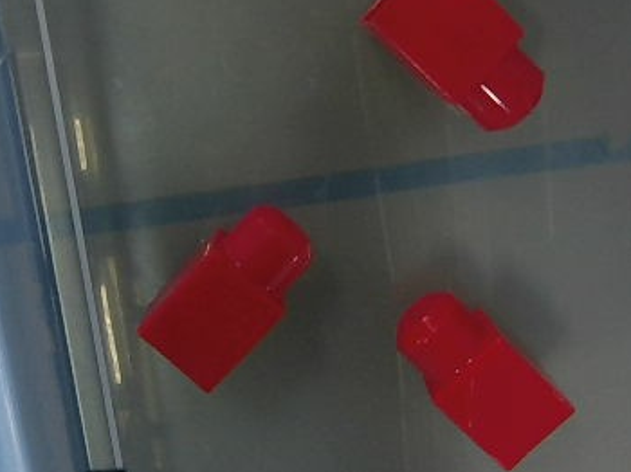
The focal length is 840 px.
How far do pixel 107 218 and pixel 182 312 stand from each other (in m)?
0.051

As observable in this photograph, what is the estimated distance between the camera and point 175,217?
293mm

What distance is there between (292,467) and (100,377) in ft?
0.258

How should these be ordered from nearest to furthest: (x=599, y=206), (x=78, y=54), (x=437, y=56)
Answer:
(x=437, y=56)
(x=78, y=54)
(x=599, y=206)

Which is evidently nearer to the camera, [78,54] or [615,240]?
[78,54]

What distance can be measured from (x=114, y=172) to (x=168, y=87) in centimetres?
3.5

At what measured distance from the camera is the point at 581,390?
31.4cm

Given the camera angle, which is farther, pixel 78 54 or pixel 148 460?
pixel 148 460

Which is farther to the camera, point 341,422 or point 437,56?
point 341,422

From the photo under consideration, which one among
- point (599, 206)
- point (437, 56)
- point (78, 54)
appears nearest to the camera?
point (437, 56)

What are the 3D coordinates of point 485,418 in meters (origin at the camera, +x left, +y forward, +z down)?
(-0.056, 0.277, 0.060)

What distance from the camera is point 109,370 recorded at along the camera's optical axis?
1.003 feet

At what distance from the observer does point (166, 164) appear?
28.8 centimetres

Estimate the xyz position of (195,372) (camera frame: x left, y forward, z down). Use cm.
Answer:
(3.8, 26.8, 4.3)

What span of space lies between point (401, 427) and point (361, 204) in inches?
3.40

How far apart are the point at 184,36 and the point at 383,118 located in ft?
0.238

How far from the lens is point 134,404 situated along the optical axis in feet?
1.015

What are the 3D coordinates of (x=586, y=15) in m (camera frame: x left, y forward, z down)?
(-0.092, 0.280, -0.075)

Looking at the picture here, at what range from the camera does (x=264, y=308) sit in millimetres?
266

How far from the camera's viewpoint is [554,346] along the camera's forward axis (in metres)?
0.310

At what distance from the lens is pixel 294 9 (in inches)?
10.87

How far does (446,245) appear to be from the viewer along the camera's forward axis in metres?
0.299

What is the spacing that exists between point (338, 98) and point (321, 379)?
10.3 centimetres
